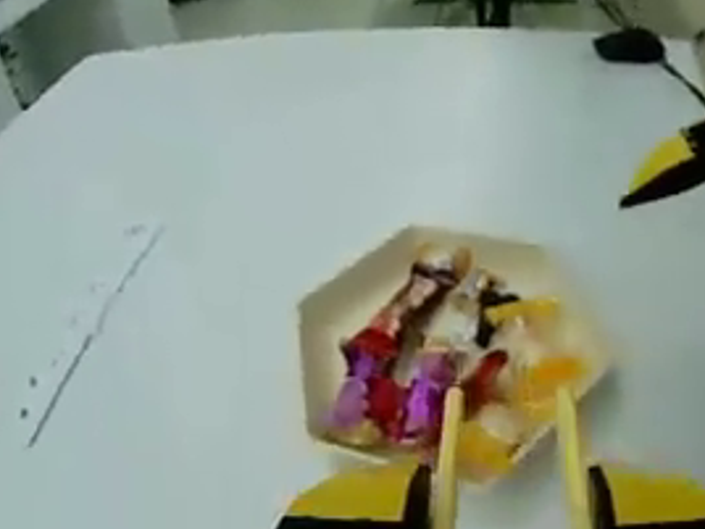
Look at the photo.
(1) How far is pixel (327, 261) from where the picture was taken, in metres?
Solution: about 0.488 metres
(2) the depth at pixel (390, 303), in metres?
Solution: about 0.408 metres
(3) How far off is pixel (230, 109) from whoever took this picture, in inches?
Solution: about 29.1 inches
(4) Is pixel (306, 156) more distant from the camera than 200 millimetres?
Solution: yes
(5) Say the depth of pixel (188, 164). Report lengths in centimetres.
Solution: about 65.8 centimetres
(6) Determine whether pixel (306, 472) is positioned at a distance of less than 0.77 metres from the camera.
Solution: yes
